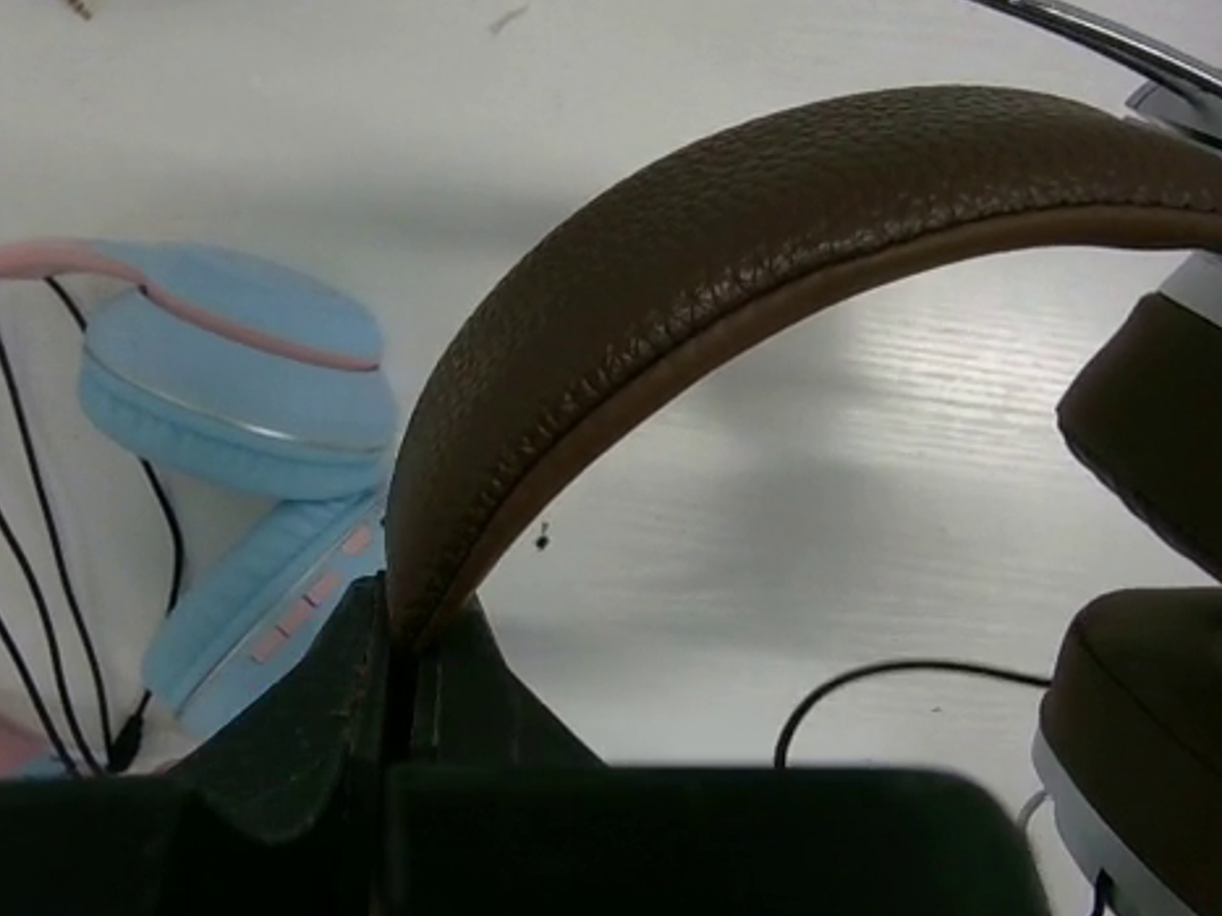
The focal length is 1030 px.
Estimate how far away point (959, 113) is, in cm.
10.4
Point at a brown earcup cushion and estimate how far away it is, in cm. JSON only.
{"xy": [1170, 702], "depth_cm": 15.2}
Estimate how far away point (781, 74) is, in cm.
30.9
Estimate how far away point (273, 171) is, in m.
0.322
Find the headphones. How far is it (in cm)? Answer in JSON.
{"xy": [234, 370], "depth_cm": 25.8}
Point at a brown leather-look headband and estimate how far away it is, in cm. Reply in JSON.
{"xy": [804, 210], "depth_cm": 9.9}
